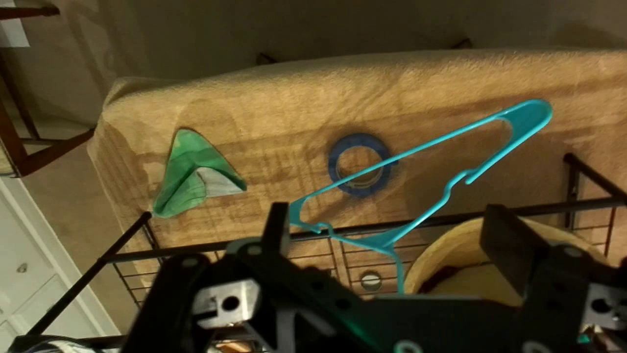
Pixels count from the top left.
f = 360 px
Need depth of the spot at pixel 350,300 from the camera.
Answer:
Approximately 8.6 cm.
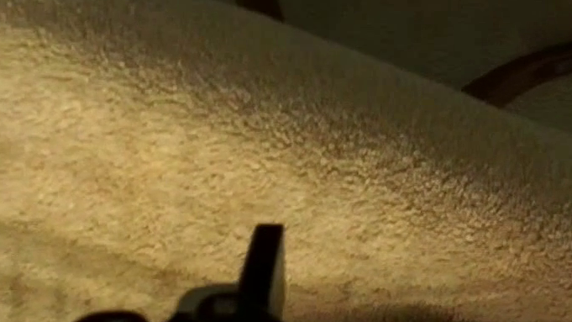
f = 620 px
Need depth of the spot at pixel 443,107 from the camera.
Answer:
Approximately 28.0 cm.
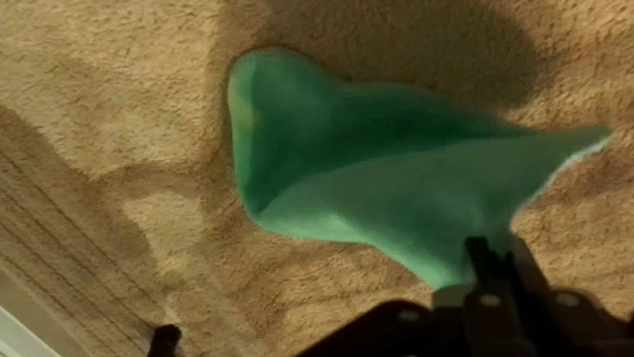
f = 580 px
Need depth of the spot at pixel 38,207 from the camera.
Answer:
Approximately 34.7 cm.
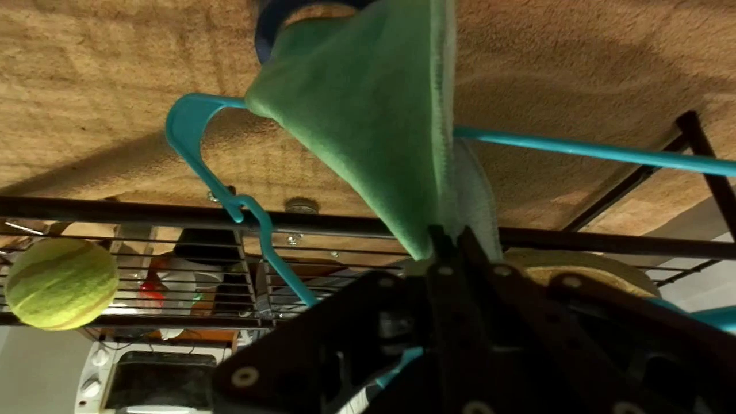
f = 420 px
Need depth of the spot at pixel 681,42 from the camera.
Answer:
Approximately 32.7 cm.
